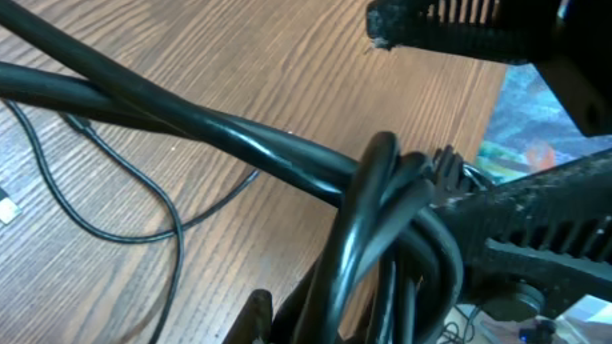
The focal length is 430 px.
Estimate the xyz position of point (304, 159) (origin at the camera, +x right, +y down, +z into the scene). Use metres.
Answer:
(0.000, -0.002, 0.076)

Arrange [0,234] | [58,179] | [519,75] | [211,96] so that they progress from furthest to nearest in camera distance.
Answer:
[519,75]
[211,96]
[58,179]
[0,234]

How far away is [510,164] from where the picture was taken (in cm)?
102.1

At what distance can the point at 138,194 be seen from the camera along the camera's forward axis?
316 mm

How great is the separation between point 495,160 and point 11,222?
3.280 ft

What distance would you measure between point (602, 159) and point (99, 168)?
0.982 feet

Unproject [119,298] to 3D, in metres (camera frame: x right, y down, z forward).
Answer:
(-0.128, 0.086, 0.294)

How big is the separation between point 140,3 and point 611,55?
1.078 ft

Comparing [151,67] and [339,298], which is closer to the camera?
[339,298]

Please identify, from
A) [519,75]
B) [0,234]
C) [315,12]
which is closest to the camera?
[0,234]

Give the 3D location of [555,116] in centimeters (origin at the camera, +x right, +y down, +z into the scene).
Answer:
(51.1, -11.4, 89.7)

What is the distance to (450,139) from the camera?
1.746 feet

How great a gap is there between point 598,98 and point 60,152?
1.006 feet

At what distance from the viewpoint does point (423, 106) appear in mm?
518

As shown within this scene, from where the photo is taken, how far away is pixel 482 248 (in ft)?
0.360

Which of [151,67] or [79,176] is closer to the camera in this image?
[79,176]

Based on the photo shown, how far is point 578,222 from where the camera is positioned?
0.105 m

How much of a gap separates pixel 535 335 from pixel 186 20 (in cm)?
155.5

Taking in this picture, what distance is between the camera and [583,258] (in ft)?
0.367

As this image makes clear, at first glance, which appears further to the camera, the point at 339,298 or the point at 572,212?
the point at 572,212

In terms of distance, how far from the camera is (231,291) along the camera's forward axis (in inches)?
13.32

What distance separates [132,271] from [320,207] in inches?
6.80

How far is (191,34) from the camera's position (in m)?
0.370
